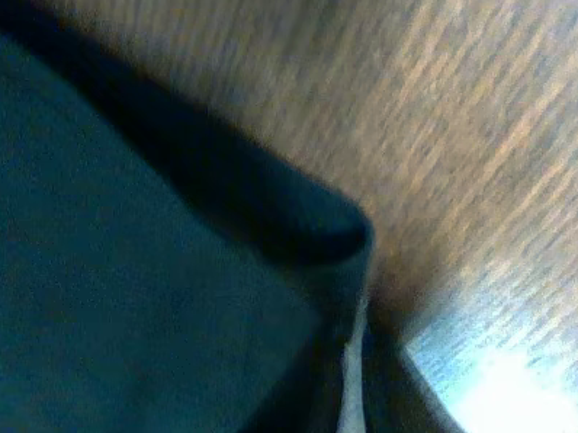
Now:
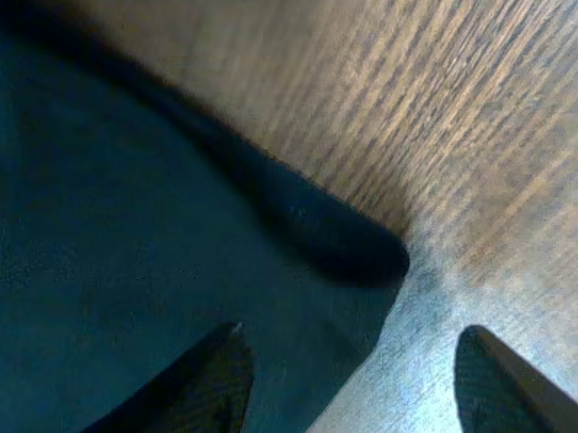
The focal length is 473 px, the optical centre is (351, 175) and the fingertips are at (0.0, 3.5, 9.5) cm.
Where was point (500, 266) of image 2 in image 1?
[482, 245]
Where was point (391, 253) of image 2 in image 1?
[350, 224]
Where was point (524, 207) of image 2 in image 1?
[507, 164]
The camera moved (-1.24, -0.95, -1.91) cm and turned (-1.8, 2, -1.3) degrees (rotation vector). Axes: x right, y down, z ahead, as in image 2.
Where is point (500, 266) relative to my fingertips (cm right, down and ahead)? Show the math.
Same point in image 1: (482, 245)
Lens distortion: small
Without the rotation = (482, 245) rotated by (1.8, -2, 1.3) degrees = (462, 232)
Shift in x = 462 − 500 = -38 px
Pixels from centre = 462 − 351 = 111 px
Depth = (focal length × move right − pixels from centre × move ahead) ÷ shift = (473 × (-1.24) − 111 × (-1.91)) ÷ (-38) = (-586.52 − (-212.01)) ÷ (-38) = -374.51 ÷ (-38) = 9.9 cm
Right of the camera = (x − centre x) × depth ÷ focal length = (500 − 351) × 9.9 ÷ 473 = 3.1 cm
Down from the camera = (y − centre y) × depth ÷ focal length = (266 − 175) × 9.9 ÷ 473 = 1.9 cm
From the fingertips = (right, down, depth) − fingertips = (3.1, 1.9, 9.9) − (0.0, 3.5, 9.5) = (3.1, -1.6, 0.4) cm
Would closing now pinch that exact spot? maybe
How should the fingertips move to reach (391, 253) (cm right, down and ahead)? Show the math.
Same point in image 1: (350, 224)
Lens distortion: small
Without the rotation = (350, 224) rotated by (1.8, -2, 1.3) degrees = (333, 209)
Shift in x = 333 − 391 = -58 px
Pixels from centre = 333 − 351 = -18 px
Depth = (focal length × move right − pixels from centre × move ahead) ÷ shift = (473 × (-1.24) − (-18) × (-1.91)) ÷ (-58) = (-586.52 − 34.38) ÷ (-58) = -620.9 ÷ (-58) = 10.7 cm
Right of the camera = (x − centre x) × depth ÷ focal length = (391 − 351) × 10.7 ÷ 473 = 0.9 cm
Down from the camera = (y − centre y) × depth ÷ focal length = (253 − 175) × 10.7 ÷ 473 = 1.8 cm
From the fingertips = (right, down, depth) − fingertips = (0.9, 1.8, 10.7) − (0.0, 3.5, 9.5) = (0.9, -1.7, 1.2) cm
Would closing now pinch that exact spot? no
